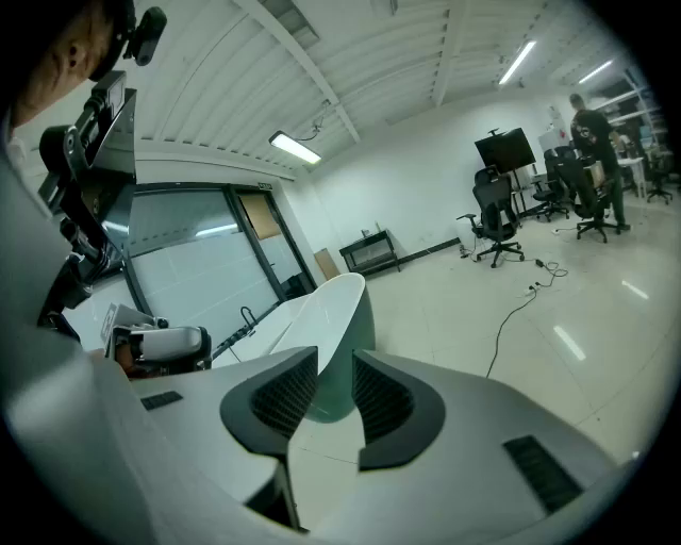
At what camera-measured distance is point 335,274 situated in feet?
11.47

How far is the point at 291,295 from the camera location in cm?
269.3

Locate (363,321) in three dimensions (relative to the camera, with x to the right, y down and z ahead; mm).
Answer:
(197, 390, 1179)

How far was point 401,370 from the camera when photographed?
7.4 cm

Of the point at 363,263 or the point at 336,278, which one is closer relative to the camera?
the point at 336,278

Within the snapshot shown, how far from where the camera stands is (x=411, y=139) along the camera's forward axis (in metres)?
2.43

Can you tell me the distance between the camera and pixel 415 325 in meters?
1.43

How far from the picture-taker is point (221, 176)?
1.91 m

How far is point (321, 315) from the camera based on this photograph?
1.59 metres

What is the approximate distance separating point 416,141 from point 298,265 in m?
3.37

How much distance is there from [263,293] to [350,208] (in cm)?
240.6

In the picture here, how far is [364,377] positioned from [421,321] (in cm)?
161.8

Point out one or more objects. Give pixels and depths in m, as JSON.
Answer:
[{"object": "white bathtub", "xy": [338, 310], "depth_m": 1.581}]

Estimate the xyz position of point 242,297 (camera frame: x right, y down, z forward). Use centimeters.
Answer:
(-124.6, 35.1, 191.0)

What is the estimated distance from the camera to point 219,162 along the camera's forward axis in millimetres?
1680

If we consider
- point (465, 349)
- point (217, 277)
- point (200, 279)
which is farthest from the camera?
point (217, 277)

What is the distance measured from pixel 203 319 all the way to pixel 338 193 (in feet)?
10.62
